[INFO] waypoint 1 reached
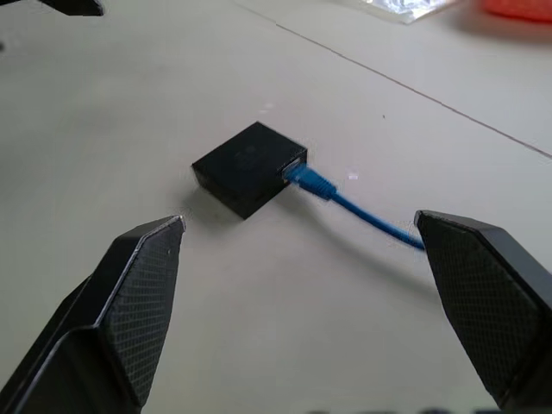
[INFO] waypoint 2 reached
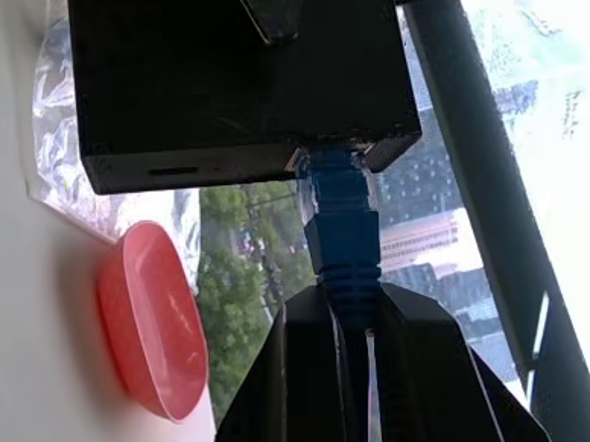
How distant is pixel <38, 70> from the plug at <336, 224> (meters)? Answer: 0.404 m.
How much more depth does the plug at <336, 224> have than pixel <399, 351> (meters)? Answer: 0.023 m.
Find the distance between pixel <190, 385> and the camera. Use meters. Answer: 0.527 m.
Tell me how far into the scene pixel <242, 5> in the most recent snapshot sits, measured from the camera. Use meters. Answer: 0.104 m.
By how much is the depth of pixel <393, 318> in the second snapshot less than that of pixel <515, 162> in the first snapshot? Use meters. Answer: 0.120 m.
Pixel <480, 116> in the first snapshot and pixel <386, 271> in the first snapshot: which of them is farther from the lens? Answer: Pixel <480, 116> in the first snapshot.
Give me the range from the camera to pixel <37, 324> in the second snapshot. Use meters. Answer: 0.355 m.
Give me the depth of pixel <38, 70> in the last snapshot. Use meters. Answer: 0.434 m.
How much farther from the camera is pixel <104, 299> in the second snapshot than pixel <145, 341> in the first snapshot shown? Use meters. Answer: 0.371 m.
